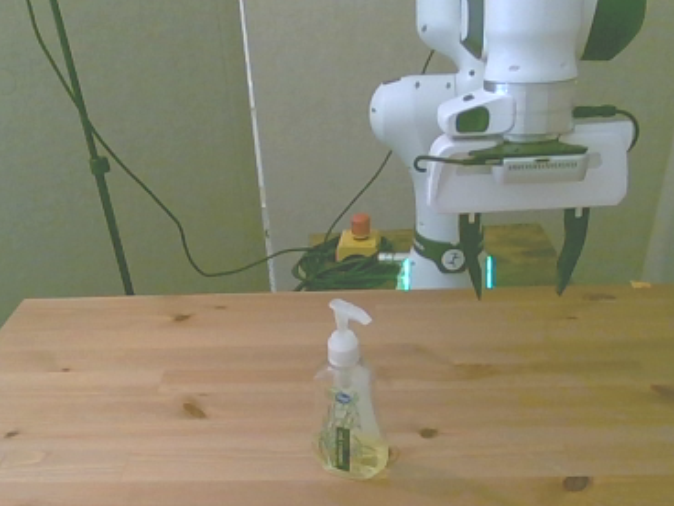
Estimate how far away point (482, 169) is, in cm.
70.2
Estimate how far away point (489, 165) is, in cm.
70.0
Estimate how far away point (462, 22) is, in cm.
70.2
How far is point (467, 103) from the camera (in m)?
0.683
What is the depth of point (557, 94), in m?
0.644
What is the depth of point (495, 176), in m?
0.703
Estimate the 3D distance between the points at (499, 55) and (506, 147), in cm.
8.3
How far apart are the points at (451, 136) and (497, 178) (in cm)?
6.6
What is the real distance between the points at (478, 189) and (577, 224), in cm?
11.0
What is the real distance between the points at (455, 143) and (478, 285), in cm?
15.5
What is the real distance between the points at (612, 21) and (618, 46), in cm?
2.9
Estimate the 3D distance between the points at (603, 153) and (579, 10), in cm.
13.4
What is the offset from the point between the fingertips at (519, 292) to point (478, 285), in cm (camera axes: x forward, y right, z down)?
-1.5, -4.6, -0.7
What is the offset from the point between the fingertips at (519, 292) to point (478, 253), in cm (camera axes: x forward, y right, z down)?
-3.1, -4.9, -3.7
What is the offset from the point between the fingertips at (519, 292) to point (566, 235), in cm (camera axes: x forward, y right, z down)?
-4.2, 3.8, -5.5
